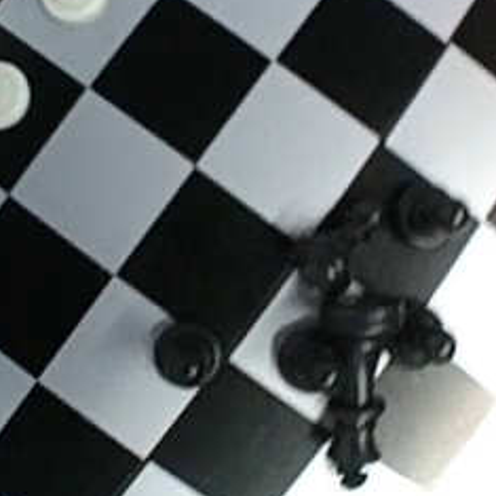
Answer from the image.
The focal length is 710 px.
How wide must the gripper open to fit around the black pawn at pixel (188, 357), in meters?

0.015m

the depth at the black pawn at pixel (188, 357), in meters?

0.158m

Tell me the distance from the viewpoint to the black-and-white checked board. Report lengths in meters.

0.167m

